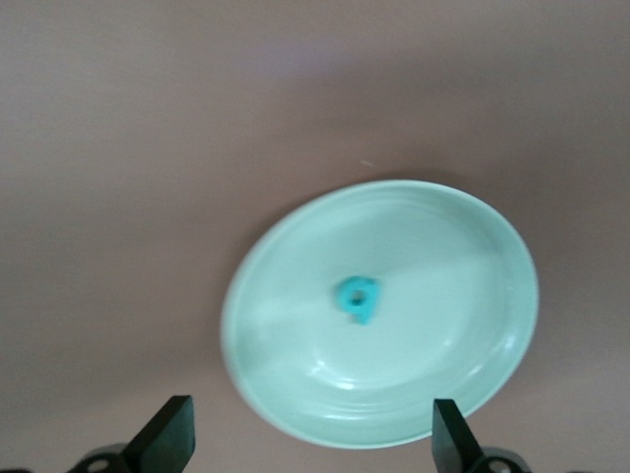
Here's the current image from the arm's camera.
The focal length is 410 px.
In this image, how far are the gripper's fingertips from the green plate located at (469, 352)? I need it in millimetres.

166

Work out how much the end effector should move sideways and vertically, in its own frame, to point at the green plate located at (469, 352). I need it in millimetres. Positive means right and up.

102, -23

